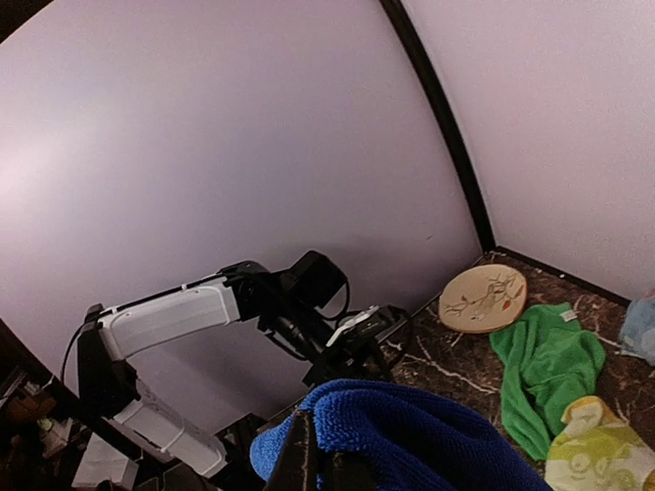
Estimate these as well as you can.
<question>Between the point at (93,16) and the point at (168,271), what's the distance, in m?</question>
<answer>I get 0.494 meters.</answer>
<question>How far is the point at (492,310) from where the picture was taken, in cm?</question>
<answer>About 64.1 centimeters from the camera.</answer>
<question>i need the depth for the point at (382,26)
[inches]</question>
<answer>The depth is 24.3 inches.</answer>
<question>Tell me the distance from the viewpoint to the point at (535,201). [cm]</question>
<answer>Maybe 62.0 centimeters.</answer>
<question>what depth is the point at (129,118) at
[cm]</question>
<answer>The point at (129,118) sits about 51.4 centimeters away.</answer>
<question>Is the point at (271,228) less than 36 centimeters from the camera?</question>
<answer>No</answer>
